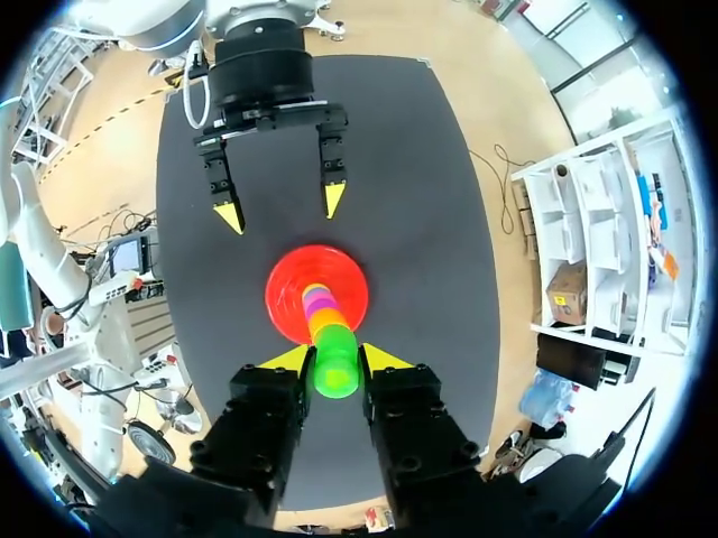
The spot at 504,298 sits 47.7 inches from the camera.
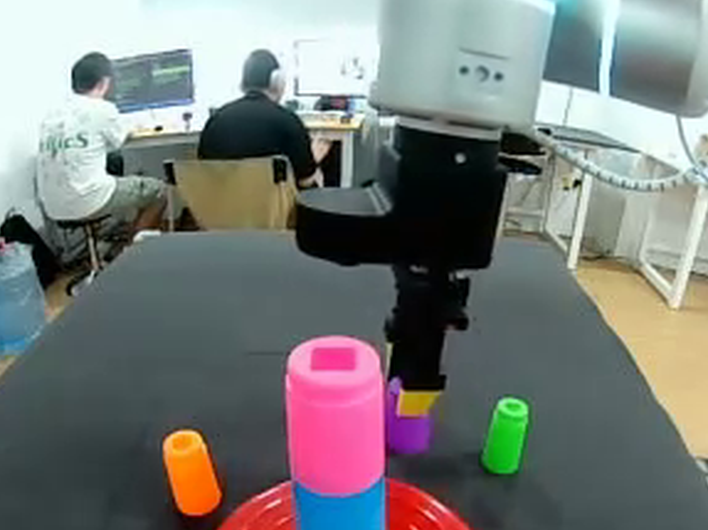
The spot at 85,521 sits 11.6 inches from the camera.
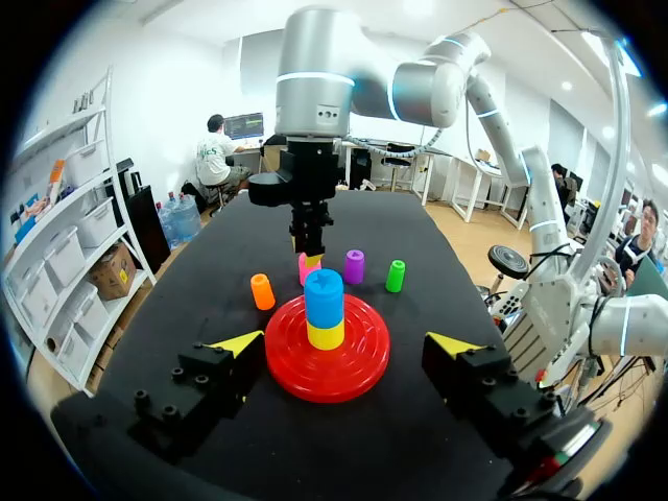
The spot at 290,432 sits 7.1 inches from the camera.
